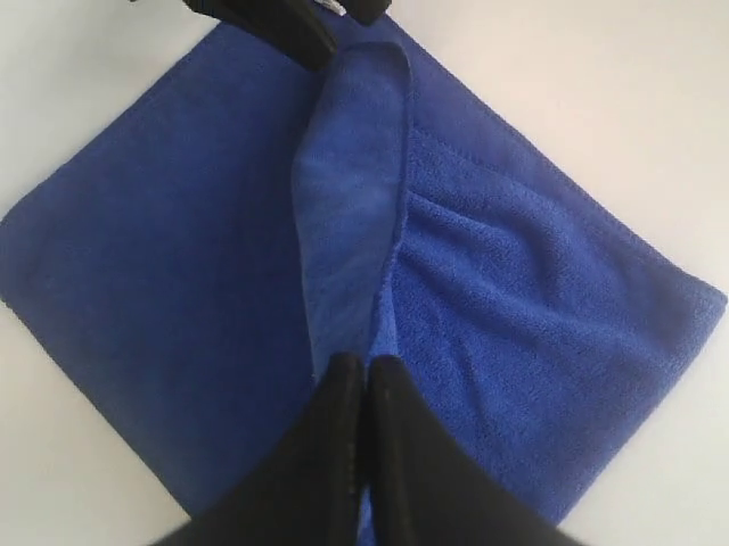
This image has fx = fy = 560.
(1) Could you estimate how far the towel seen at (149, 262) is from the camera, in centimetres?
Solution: Looking through the camera, the towel seen at (149, 262) is about 33.2 centimetres away.
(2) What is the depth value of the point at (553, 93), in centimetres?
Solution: The depth of the point at (553, 93) is 34.2 centimetres.
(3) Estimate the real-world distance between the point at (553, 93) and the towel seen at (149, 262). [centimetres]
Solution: Taking depth into account, the point at (553, 93) and the towel seen at (149, 262) are 26.1 centimetres apart.
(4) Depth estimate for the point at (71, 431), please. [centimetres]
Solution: The point at (71, 431) has a depth from the camera of 31.9 centimetres.
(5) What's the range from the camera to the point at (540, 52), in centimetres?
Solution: The point at (540, 52) is at a depth of 34.7 centimetres.
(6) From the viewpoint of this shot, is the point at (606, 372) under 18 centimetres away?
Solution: no
